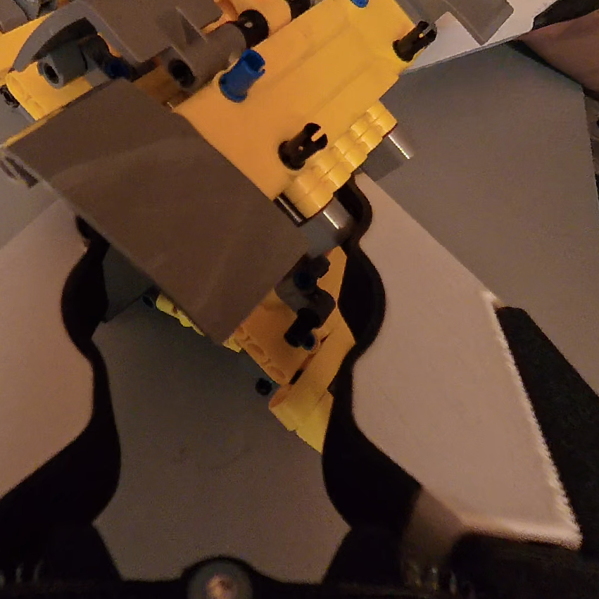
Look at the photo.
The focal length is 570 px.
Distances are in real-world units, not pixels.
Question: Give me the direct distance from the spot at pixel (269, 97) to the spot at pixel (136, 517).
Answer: 14.8 cm

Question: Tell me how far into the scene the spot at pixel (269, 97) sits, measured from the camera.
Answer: 10.7 cm

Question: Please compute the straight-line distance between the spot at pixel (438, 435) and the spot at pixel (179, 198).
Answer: 4.7 cm

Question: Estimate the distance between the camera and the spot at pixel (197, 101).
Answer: 9.7 cm

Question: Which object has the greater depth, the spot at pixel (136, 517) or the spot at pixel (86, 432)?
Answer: the spot at pixel (136, 517)

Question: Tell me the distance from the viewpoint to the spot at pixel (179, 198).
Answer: 8.1 cm

